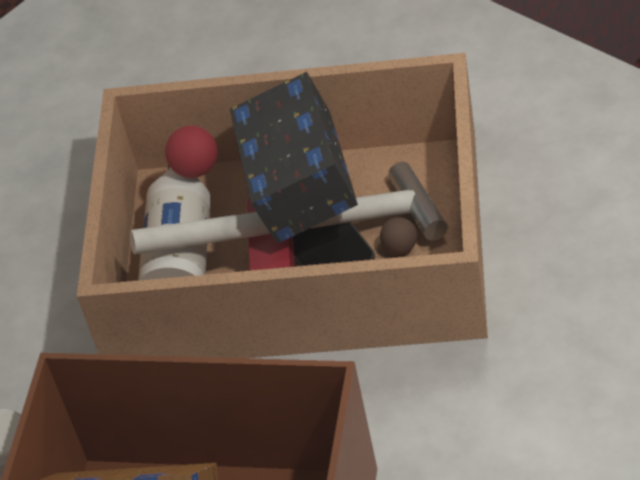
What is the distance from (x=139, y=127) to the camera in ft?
6.82

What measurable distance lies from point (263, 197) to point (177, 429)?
0.835ft

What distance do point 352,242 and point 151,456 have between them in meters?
0.32

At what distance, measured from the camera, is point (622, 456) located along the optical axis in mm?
1776

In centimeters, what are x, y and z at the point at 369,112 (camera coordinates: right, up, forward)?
(5.5, 14.1, 205.7)

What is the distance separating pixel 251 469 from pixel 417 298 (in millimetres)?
235

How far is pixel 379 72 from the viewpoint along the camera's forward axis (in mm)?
2012

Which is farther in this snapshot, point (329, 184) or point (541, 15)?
point (541, 15)

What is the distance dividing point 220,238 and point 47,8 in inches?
22.18

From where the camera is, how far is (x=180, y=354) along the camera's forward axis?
1920 mm

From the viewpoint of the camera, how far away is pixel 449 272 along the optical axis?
71.64 inches

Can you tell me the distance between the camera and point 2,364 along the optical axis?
1.97 metres

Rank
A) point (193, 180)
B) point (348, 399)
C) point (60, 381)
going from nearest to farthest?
point (348, 399) < point (60, 381) < point (193, 180)

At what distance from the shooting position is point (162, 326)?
1887 mm

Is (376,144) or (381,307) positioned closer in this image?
(381,307)

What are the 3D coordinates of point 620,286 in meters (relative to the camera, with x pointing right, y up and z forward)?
(0.309, -0.048, 1.915)

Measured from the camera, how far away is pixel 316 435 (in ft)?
5.80
